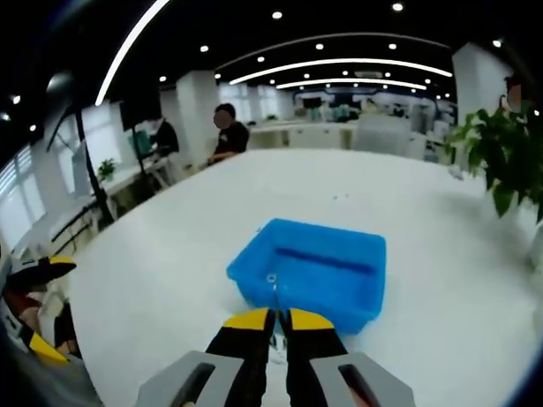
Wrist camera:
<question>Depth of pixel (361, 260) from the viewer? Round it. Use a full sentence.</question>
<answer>Pixel (361, 260) is at a depth of 0.23 meters.</answer>
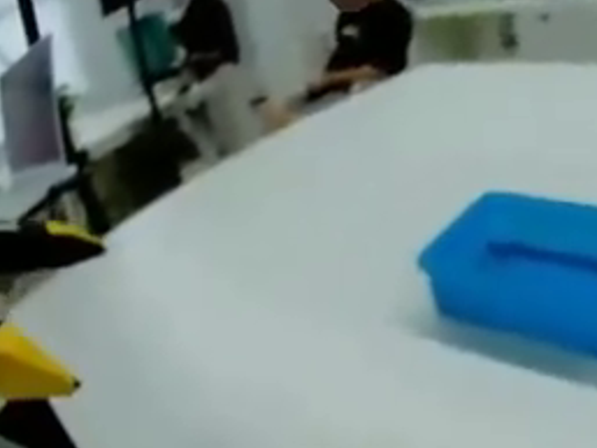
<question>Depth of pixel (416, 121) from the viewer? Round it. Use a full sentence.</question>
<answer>Pixel (416, 121) is at a depth of 0.85 meters.</answer>
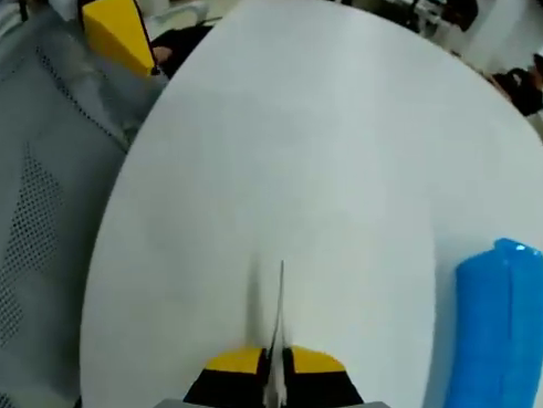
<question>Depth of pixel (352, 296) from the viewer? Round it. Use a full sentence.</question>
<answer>Pixel (352, 296) is at a depth of 0.14 meters.</answer>
